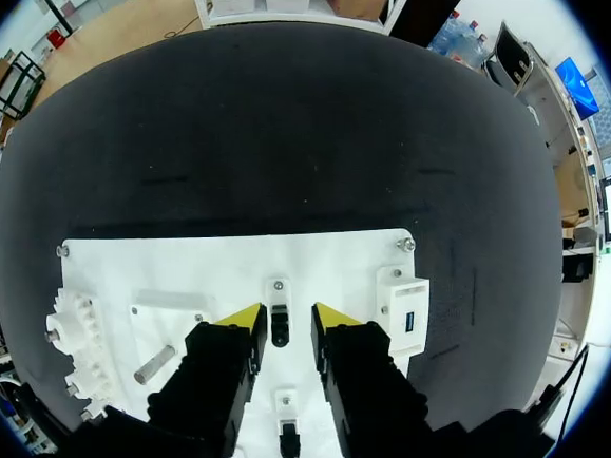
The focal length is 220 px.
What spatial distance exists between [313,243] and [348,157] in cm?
6.4

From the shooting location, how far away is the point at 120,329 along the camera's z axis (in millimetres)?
109

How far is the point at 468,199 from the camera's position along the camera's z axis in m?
0.16

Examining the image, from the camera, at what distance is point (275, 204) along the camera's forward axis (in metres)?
0.14

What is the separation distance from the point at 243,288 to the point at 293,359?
0.06 metres

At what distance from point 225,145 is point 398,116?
0.449 ft

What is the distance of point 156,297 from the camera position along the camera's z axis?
4.60 inches

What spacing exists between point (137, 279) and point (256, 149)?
120 mm

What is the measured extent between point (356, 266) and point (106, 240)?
0.18m

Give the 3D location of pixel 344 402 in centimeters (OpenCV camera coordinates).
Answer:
(1.2, 5.0, 4.9)

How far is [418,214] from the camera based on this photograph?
5.84 inches

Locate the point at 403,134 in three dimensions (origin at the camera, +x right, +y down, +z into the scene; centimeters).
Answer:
(7.9, -7.5, 15.4)

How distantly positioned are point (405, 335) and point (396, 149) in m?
0.13

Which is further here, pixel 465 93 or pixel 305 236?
pixel 465 93

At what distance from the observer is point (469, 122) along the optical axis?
0.17m

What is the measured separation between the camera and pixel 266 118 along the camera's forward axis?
142 millimetres

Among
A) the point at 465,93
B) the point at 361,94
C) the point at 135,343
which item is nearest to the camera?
the point at 135,343

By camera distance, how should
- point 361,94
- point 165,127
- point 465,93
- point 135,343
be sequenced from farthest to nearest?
1. point 465,93
2. point 361,94
3. point 165,127
4. point 135,343

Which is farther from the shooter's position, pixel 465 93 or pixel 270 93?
pixel 465 93

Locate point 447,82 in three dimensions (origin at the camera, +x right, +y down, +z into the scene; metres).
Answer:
(0.163, -0.164, 0.173)

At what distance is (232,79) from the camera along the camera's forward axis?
0.14m

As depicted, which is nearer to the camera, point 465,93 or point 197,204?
point 197,204

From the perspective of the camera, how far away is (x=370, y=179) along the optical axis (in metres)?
0.15
